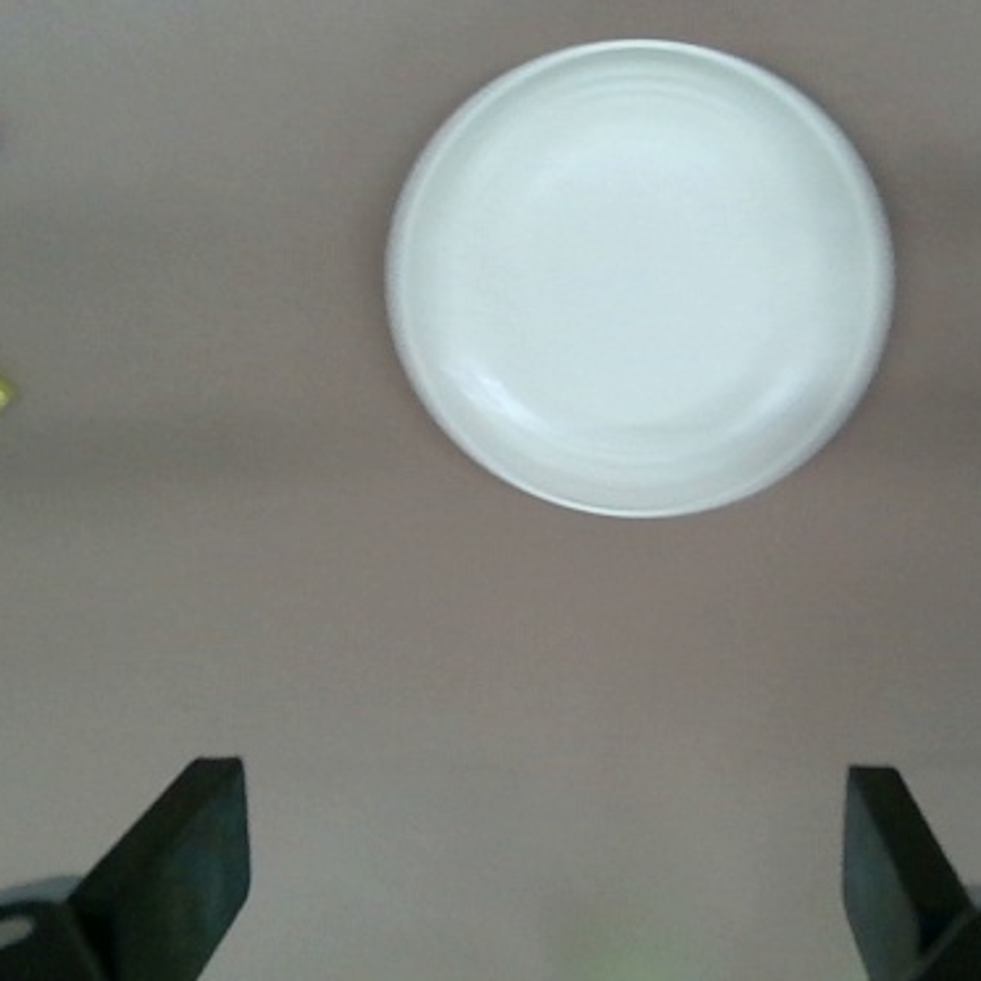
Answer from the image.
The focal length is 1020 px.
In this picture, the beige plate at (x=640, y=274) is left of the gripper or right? Right, no doubt.
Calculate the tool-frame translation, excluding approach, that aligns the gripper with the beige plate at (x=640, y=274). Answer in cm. It's 2 centimetres right and 9 centimetres up in the gripper's frame.
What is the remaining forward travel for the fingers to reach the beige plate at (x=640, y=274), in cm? Close to 27 centimetres.
